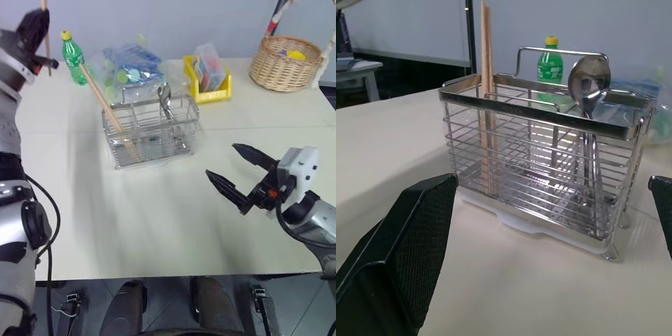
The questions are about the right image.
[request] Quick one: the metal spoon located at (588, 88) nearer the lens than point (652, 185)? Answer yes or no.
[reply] No.
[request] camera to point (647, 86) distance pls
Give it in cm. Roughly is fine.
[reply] 56 centimetres.
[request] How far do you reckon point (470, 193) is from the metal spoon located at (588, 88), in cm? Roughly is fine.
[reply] 18 centimetres.
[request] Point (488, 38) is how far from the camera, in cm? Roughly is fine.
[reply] 30 centimetres.
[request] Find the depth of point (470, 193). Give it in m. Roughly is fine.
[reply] 0.34 metres.
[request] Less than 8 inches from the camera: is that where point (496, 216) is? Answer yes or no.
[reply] No.
